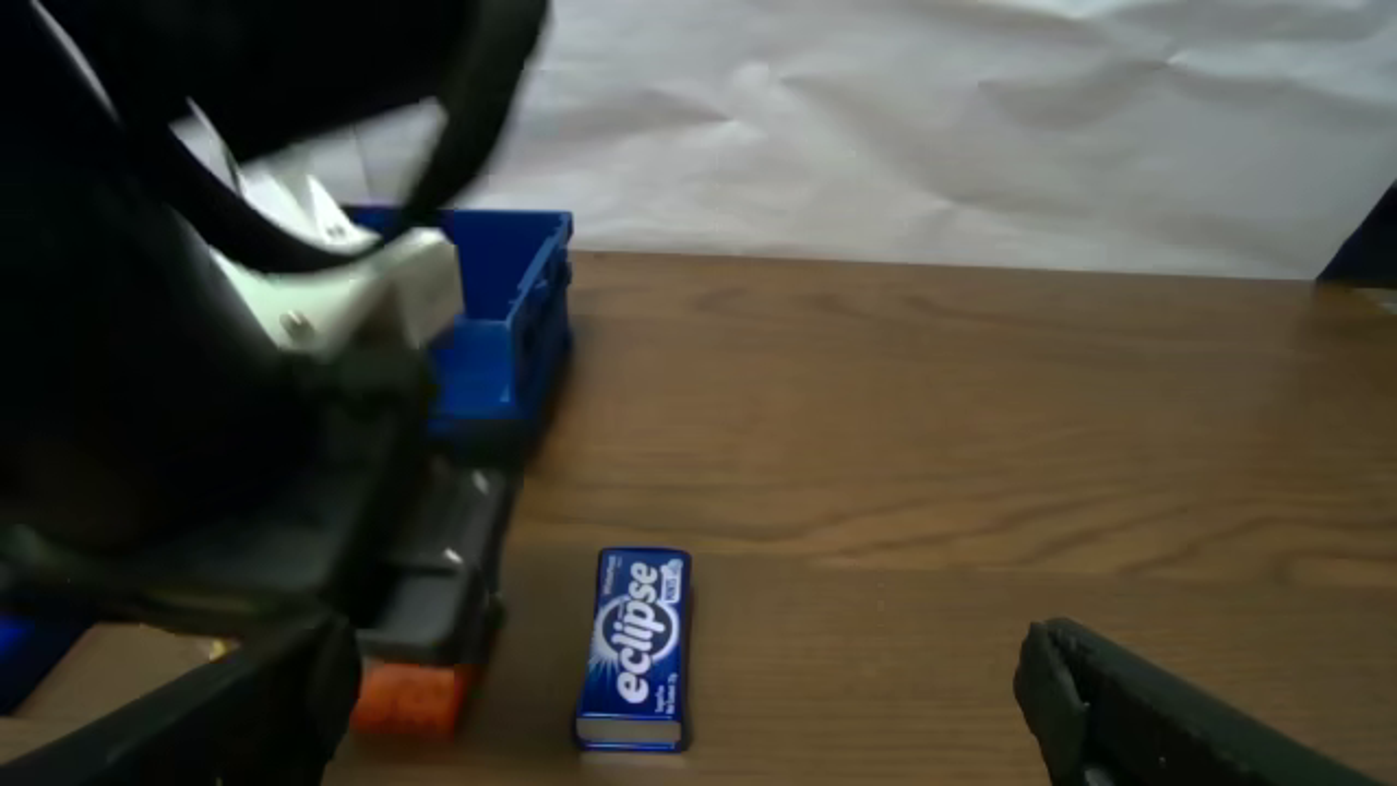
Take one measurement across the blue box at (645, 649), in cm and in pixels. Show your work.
Physical size ≈ 3.5 cm
Endpoints: (589, 649), (685, 650)
Size in the image = sqrt((685 - 589)^2 + (650 - 649)^2) = 96 px
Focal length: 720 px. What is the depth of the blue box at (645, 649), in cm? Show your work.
Distance = focal length * physical size / size in the image = 720 * 3.5 / 96 = 26.2 cm
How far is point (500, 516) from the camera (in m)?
0.171
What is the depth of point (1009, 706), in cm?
26.9
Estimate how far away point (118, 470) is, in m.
0.123
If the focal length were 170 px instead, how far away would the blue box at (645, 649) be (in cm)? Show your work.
Distance = focal length * physical size / size in the image = 170 * 3.5 / 96 = 6.2 cm
